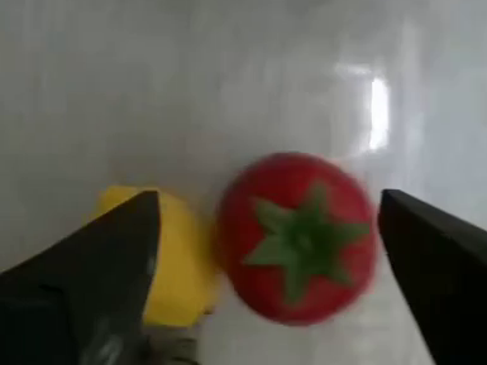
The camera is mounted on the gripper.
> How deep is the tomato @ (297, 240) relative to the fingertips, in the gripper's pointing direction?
2.4 cm
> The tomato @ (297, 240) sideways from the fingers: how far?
right 1.2 cm
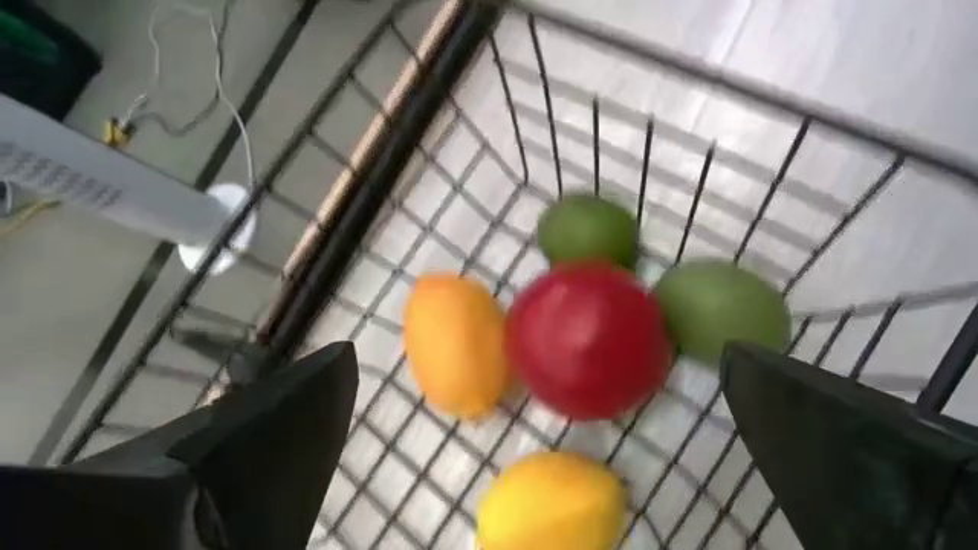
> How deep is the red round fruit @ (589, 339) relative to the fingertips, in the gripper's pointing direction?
8.4 cm
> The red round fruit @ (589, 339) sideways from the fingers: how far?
right 2.8 cm
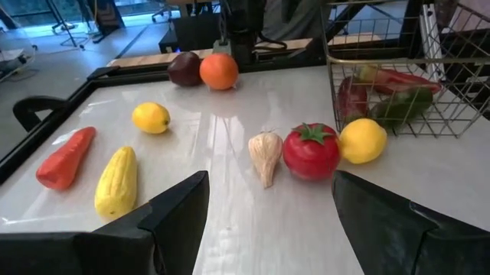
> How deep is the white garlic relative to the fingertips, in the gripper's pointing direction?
18.5 cm
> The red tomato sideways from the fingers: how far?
right 6.0 cm
